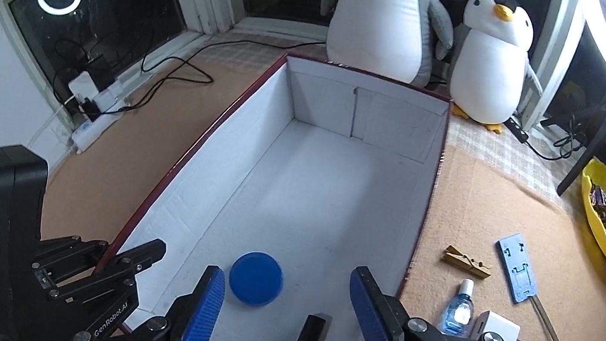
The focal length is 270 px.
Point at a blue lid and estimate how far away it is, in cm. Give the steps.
Position in the image: (254, 273)
Opposite edges: (234, 293), (278, 264)
Size in pixels = sqrt((278 - 234)**2 + (293 - 264)**2) = 53 px
Actual size ~ 4.8 cm
Distance = focal length * actual size / size in pixels = 270 * 4.8 / 53 = 24.5 cm
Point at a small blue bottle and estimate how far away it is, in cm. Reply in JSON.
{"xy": [456, 321], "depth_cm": 19.4}
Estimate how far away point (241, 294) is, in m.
0.227
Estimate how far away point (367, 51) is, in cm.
33.2
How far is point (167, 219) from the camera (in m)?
0.214
